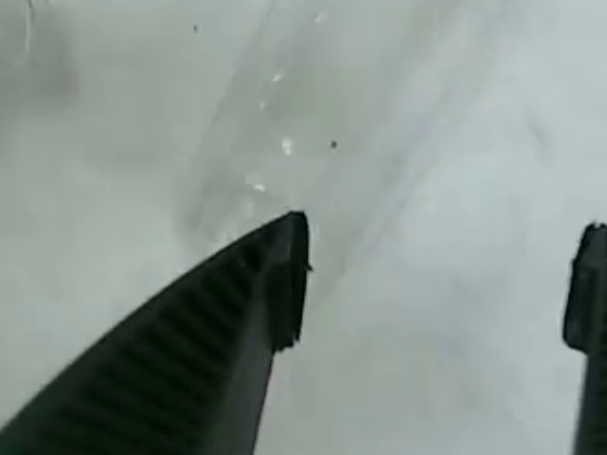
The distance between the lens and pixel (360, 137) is 18.7 centimetres.
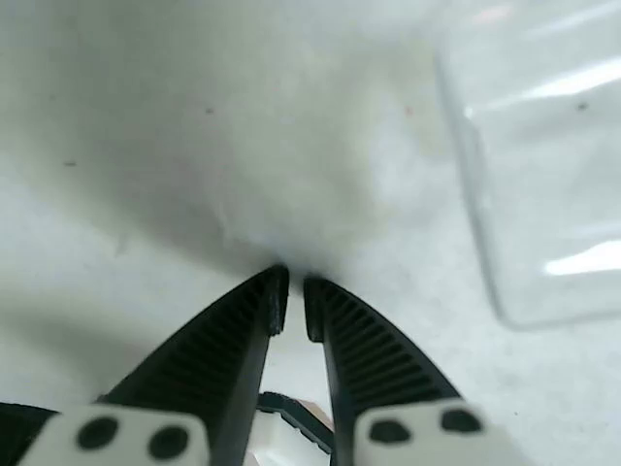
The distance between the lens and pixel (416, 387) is 8.8 centimetres.
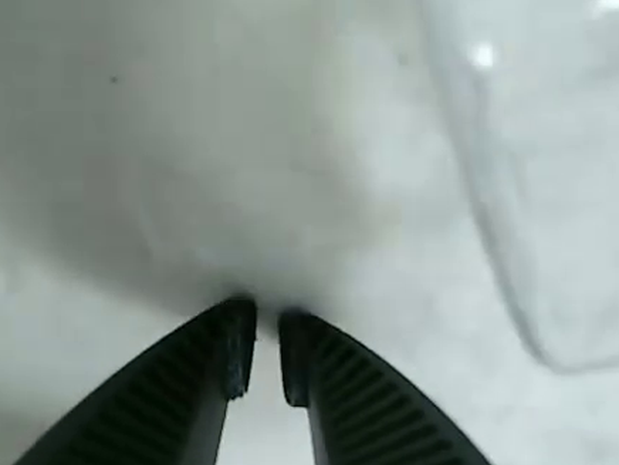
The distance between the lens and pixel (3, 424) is 17.3 centimetres.
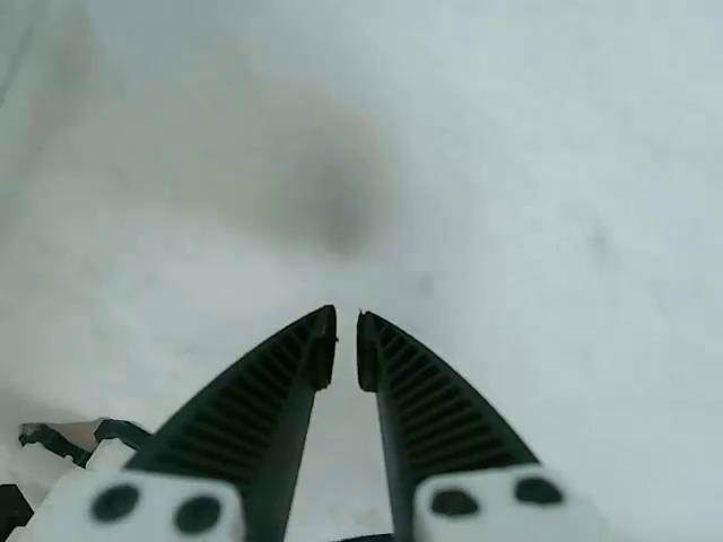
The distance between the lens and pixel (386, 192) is 13.3 centimetres.
